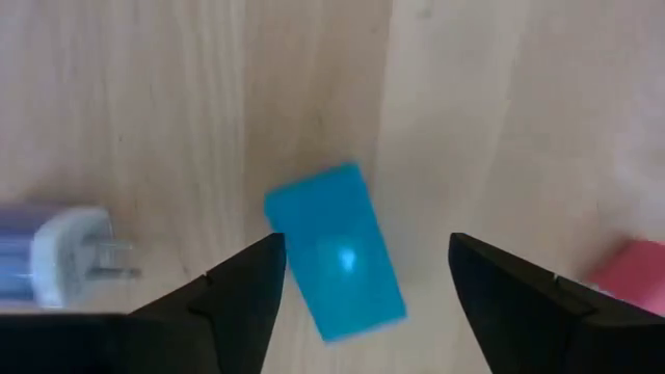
Does the TCP fall short of the light blue block near (319, 211) after 20 mm along its heading?
[A] Yes
[B] No
[B] No
What left/right and up/down correction puts the light blue block near (319, 211) dead ahead of the jaws, in mm? A rough figure will do.
left: 16 mm / up: 9 mm
